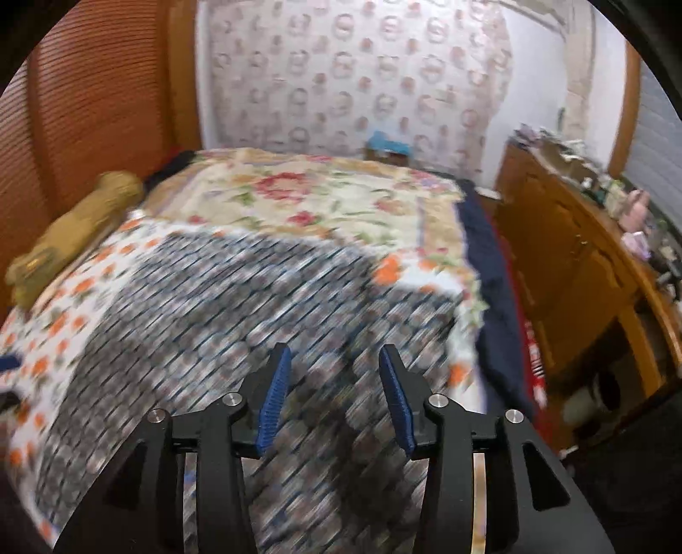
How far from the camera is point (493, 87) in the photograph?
118.4cm

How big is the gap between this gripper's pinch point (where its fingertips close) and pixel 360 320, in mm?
93

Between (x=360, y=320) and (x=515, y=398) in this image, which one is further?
(x=515, y=398)

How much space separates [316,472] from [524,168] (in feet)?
6.210

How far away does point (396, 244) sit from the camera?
76.4cm

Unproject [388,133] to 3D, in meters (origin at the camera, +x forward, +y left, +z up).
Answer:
(1.665, -0.398, 1.085)

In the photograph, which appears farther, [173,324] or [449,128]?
[449,128]

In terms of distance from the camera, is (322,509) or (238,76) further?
(238,76)

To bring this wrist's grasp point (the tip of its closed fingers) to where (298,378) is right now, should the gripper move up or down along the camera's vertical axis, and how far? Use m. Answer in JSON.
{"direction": "down", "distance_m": 0.036}

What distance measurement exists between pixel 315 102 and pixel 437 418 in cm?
204.8

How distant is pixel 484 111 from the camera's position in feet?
4.387

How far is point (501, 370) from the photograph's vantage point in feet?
1.519

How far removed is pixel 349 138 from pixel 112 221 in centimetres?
180.3

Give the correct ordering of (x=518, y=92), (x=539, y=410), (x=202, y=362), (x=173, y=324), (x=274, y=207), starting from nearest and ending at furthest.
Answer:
(x=202, y=362) → (x=173, y=324) → (x=539, y=410) → (x=274, y=207) → (x=518, y=92)

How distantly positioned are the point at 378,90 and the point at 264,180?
1.162m

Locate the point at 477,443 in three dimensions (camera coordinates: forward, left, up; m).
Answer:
(0.061, -0.044, -0.049)

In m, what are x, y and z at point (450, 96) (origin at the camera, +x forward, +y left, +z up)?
(1.346, -0.805, 1.290)

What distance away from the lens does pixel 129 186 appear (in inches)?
12.99

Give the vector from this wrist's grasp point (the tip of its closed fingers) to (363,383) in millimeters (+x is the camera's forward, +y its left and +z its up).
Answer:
(53, -21, -37)

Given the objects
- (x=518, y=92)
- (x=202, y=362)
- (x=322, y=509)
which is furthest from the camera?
(x=518, y=92)

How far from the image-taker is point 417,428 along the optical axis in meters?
0.065

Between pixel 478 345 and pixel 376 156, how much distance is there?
57.88 inches

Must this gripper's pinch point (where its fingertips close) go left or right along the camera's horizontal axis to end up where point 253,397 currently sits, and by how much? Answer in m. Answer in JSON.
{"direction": "left", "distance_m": 0.027}

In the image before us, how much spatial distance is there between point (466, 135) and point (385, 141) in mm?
613

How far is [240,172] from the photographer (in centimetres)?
111.2

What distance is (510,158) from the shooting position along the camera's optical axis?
145.2 centimetres

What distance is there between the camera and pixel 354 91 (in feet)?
4.916
